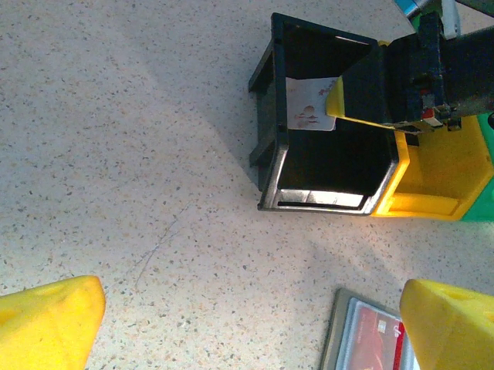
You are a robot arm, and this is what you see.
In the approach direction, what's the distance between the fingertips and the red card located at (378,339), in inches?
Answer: 4.8in
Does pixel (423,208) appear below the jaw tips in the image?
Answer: No
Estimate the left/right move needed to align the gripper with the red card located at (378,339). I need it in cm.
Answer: Right by 12.3cm
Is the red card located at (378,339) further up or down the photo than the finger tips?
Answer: Down
